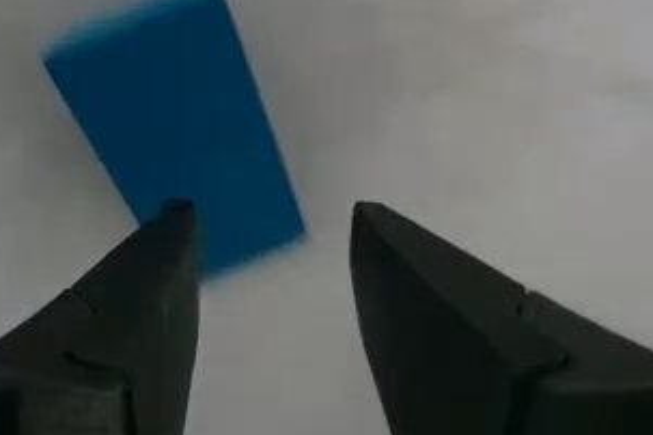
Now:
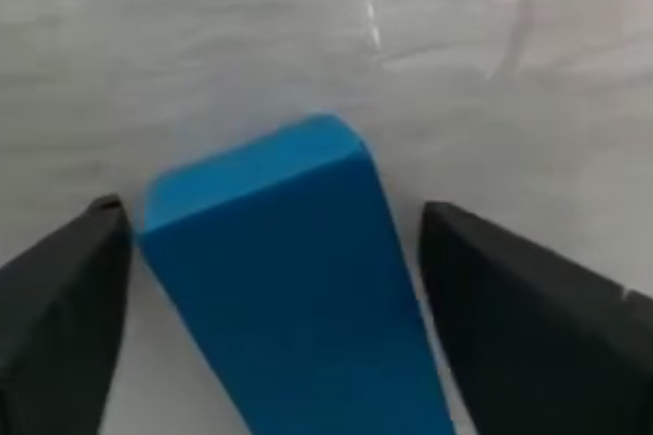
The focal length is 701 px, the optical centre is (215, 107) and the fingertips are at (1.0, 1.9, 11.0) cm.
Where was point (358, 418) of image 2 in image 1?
[230, 212]
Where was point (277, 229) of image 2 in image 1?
[159, 56]
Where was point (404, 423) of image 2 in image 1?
[261, 213]
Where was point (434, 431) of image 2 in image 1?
[288, 222]
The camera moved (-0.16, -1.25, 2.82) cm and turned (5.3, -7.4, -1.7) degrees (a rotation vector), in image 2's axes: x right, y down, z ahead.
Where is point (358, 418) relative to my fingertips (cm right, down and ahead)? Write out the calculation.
Match in image 1: (230, 212)
Lens distortion: small
Corrected for the turn = (230, 212) rotated by (-5.3, 7.4, 1.7) degrees = (318, 283)
Shift in y = 283 - 418 = -135 px
Pixels from centre = 283 - 107 = 176 px
Depth = (focal length * move down - pixels from centre * move ahead) / shift = (701 * (-1.25) - 176 * 2.82) / (-135) = (-876.25 - 496.32) / (-135) = -1372.57 / (-135) = 10.2 cm
Right of the camera = (x - centre x) * depth / focal length = (358 - 215) * 10.2 / 701 = 2.1 cm
Down from the camera = (y - centre y) * depth / focal length = (418 - 107) * 10.2 / 701 = 4.5 cm
Offset = (right, down, depth) - fingertips = (2.1, 4.5, 10.2) - (1.0, 1.9, 11.0) = (1.1, 2.6, -0.8) cm
Between the fingers? no
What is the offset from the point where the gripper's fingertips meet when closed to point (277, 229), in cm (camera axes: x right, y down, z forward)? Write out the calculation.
Match in image 1: (159, 56)
Lens distortion: small
Corrected for the turn = (159, 56) rotated by (-5.3, 7.4, 1.7) degrees = (250, 121)
Shift in y = 121 - 229 = -108 px
Pixels from centre = 121 - 107 = 14 px
Depth = (focal length * move down - pixels from centre * move ahead) / shift = (701 * (-1.25) - 14 * 2.82) / (-108) = (-876.25 - 39.48) / (-108) = -915.73 / (-108) = 8.5 cm
Right of the camera = (x - centre x) * depth / focal length = (277 - 215) * 8.5 / 701 = 0.8 cm
Down from the camera = (y - centre y) * depth / focal length = (229 - 107) * 8.5 / 701 = 1.5 cm
Offset = (right, down, depth) - fingertips = (0.8, 1.5, 8.5) - (1.0, 1.9, 11.0) = (-0.2, -0.4, -2.5) cm
Between the fingers? maybe
